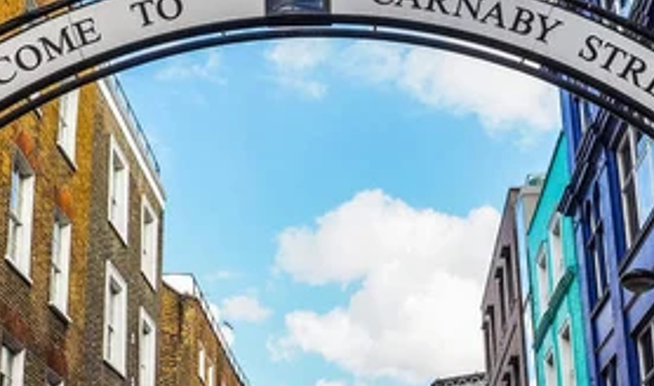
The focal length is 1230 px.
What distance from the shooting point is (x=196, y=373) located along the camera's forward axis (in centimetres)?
3621

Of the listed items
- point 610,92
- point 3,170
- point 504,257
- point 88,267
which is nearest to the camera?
point 610,92

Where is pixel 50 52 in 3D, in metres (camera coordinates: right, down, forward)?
(-2.56, -1.29, 11.38)

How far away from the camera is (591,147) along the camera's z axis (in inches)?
961

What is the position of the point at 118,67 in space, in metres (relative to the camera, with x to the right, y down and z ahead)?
(-1.98, -1.19, 11.69)

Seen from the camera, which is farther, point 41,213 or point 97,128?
point 97,128

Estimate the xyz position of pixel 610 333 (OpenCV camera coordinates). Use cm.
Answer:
(549, 271, 2396)

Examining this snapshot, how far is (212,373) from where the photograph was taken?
40.5m

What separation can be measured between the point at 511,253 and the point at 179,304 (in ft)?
34.6

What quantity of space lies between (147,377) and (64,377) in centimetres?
766

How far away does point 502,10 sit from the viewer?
37.9ft

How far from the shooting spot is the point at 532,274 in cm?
3413

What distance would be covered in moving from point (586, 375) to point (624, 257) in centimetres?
474

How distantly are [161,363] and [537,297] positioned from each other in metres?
10.4

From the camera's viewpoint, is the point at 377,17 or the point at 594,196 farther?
the point at 594,196

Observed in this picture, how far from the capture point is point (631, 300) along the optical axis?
2196 centimetres

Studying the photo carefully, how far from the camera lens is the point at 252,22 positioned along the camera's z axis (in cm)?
1163

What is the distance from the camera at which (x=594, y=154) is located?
24.5 meters

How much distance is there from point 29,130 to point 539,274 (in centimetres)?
1724

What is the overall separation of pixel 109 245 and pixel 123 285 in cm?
153

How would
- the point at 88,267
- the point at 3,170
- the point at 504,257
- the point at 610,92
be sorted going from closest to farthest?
the point at 610,92 < the point at 3,170 < the point at 88,267 < the point at 504,257

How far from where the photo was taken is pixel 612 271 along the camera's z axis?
23330mm

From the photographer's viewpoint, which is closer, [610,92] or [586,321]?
[610,92]
